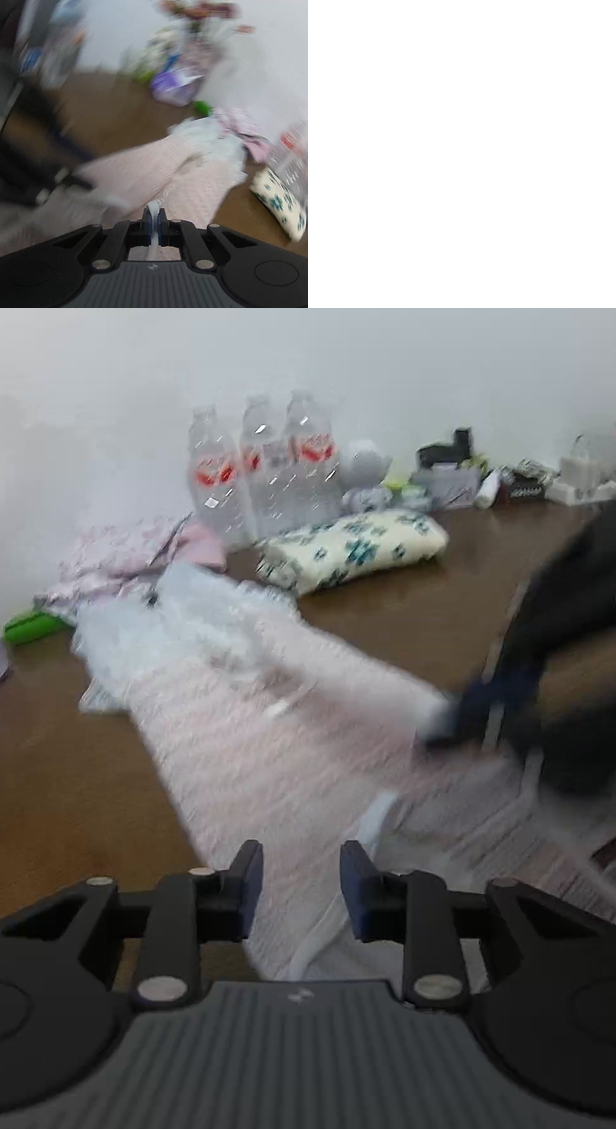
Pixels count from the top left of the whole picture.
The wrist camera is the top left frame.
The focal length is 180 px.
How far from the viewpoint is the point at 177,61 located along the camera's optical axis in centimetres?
61.1

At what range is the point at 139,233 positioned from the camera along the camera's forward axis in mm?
91

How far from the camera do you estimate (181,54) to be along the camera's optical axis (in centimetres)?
59.2

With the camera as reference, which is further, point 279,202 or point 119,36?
point 119,36

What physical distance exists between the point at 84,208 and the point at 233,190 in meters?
0.282

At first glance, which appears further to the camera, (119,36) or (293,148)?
(119,36)

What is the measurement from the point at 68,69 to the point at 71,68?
1.3cm

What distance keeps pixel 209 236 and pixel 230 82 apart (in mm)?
679

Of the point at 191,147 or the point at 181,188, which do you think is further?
the point at 191,147

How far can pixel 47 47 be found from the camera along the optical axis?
30.3cm

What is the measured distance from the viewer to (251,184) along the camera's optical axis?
0.372 metres

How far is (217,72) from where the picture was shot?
638 mm

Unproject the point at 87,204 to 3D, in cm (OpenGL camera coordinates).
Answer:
(-7.2, -5.4, -17.4)

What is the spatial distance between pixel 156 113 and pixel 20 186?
0.371m

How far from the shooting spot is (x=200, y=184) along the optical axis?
0.283 meters

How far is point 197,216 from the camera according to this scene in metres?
0.238

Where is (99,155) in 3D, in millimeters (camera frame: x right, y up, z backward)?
(-80, -1, -253)
